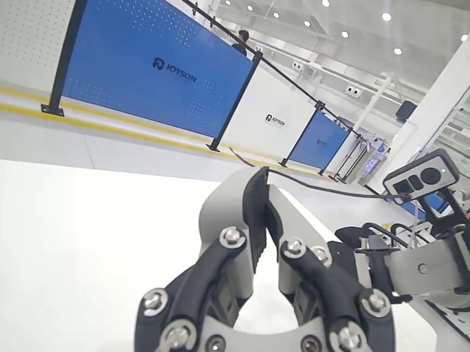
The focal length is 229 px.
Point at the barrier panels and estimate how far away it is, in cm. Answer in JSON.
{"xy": [144, 67], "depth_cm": 186.3}
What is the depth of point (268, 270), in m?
0.415
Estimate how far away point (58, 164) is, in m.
1.236
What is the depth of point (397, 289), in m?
0.194
